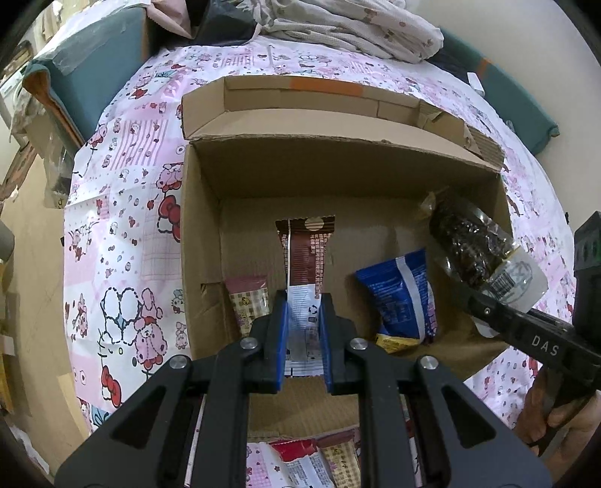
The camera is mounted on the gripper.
the surface at (306,184) distance from viewpoint ... 20 centimetres
the surface at (280,191) range from camera ... 21 centimetres
depth to the surface at (161,124) ... 29 centimetres
distance from camera to the surface at (174,223) ... 23 centimetres
